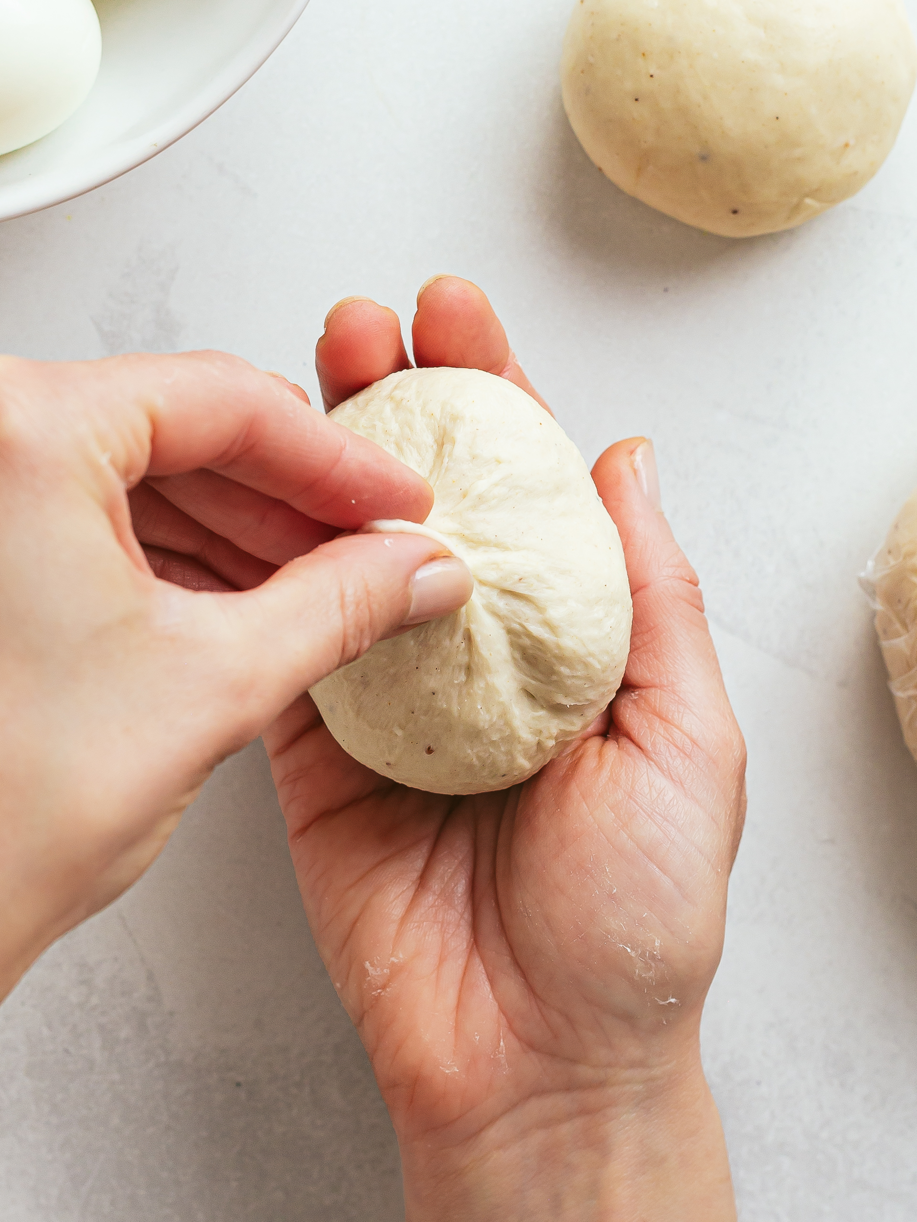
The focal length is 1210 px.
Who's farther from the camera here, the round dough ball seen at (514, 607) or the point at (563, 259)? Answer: The point at (563, 259)
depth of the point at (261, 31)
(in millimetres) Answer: 284 mm
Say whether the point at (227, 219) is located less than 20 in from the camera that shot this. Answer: Yes
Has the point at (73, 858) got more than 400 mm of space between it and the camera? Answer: No
